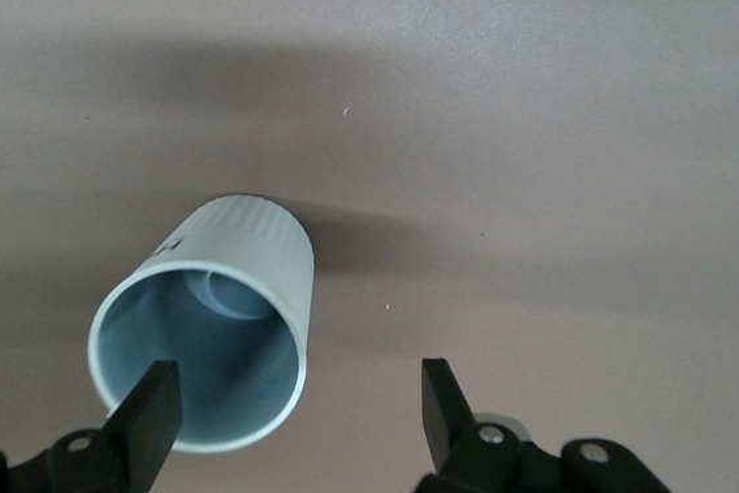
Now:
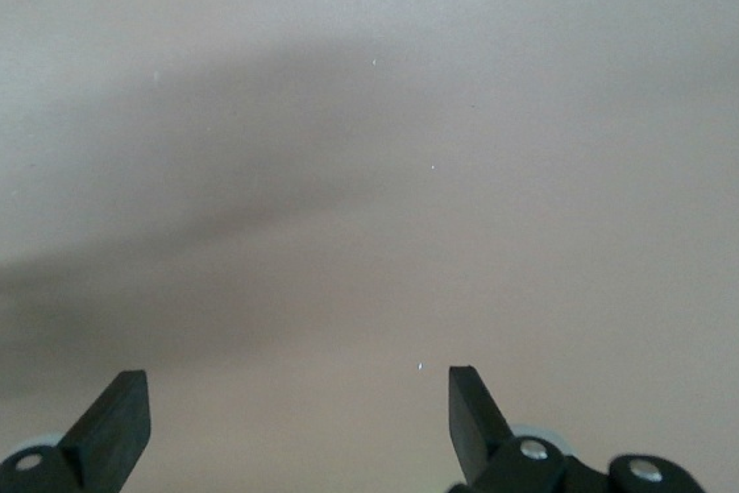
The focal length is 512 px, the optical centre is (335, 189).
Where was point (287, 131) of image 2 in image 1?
[163, 174]
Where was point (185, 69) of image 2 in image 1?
[16, 15]
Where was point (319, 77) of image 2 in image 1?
[239, 104]
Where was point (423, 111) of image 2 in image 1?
[391, 214]
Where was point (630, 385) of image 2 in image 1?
out of view
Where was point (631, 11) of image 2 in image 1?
out of view
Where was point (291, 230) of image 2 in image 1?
hidden
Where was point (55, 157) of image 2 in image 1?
out of view
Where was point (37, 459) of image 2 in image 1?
on the gripper
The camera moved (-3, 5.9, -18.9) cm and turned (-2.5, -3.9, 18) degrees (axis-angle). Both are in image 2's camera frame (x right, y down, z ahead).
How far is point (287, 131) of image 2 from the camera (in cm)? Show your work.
Same point in image 1: (163, 174)
Lens distortion: small
Corrected for the turn = (163, 174) rotated by (2.5, 3.9, -18) degrees = (201, 200)
Disparity in x = 201 - 287 = -86 px
Pixels from centre = 201 - 335 = -134 px
Depth = (focal length * move right - pixels from centre * move ahead) / disparity = (512 * (-3) - (-134) * (-18.9)) / (-86) = (-1536 - 2532.6) / (-86) = -4068.6 / (-86) = 47.3 cm
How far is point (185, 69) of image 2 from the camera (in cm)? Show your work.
Same point in image 1: (16, 15)
Lens distortion: small
Corrected for the turn = (16, 15) rotated by (2.5, 3.9, -18) degrees = (19, 97)
Disparity in x = 19 - 185 = -166 px
Pixels from centre = 19 - 335 = -316 px
Depth = (focal length * move right - pixels from centre * move ahead) / disparity = (512 * (-3) - (-316) * (-18.9)) / (-166) = (-1536 - 5972.4) / (-166) = -7508.4 / (-166) = 45.2 cm
